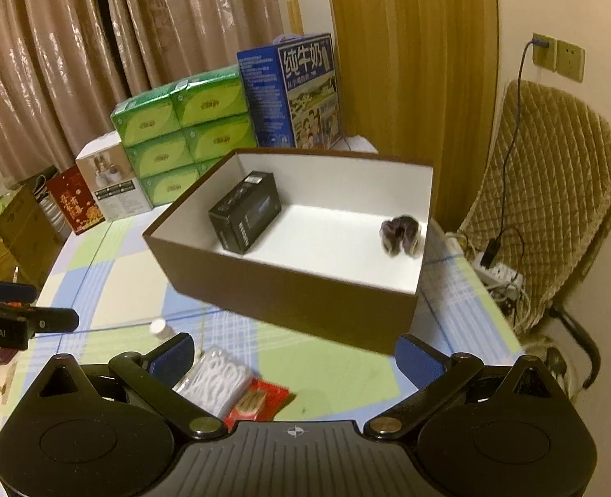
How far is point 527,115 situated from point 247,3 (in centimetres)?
124.4

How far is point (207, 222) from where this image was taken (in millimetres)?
479

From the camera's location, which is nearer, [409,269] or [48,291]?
[409,269]

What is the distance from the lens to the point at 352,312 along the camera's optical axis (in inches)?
11.35

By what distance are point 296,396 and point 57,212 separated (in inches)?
62.64

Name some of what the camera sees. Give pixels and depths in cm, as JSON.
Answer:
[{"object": "power strip", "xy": [500, 272], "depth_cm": 67.7}, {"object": "red packet", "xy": [259, 400], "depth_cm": 28.0}, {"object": "blue milk carton", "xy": [296, 92], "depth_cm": 53.5}, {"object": "black carton", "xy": [245, 217], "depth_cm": 46.2}, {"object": "swab box", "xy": [216, 380], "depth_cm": 29.8}, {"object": "padded chair", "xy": [551, 207], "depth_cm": 57.2}]

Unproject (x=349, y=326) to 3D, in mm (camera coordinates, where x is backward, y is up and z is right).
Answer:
(-310, -80, 46)

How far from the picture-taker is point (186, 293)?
42.7cm

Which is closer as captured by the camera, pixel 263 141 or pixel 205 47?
pixel 263 141

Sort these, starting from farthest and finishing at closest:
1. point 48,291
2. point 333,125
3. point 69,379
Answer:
point 333,125
point 48,291
point 69,379

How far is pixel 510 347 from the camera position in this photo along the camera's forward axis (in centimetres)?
29.6

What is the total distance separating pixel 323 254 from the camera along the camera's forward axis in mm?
457

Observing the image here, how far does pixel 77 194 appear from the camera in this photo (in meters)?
0.56

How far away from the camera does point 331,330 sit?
12.99 inches

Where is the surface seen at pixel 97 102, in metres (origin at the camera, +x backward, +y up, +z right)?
(-1.143, 0.740, -1.020)

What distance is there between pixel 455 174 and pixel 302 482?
1.03 m

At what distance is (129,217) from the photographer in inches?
24.76

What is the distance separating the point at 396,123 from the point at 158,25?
1.21 metres
